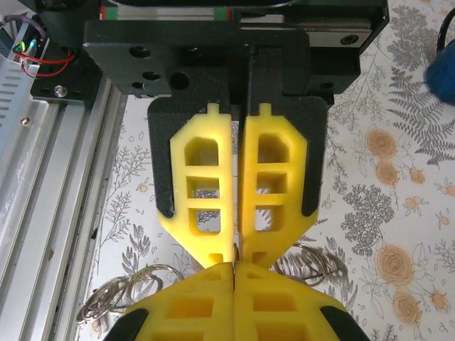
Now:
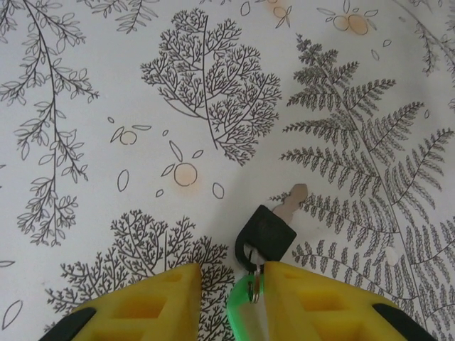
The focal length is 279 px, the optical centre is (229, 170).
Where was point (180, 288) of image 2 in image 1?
on the gripper
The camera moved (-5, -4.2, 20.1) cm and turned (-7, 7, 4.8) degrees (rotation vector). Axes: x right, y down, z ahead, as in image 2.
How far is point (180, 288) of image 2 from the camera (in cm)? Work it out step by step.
Match in image 1: it moves with the camera, so can't triangulate
Depth ≈ 7.3 cm
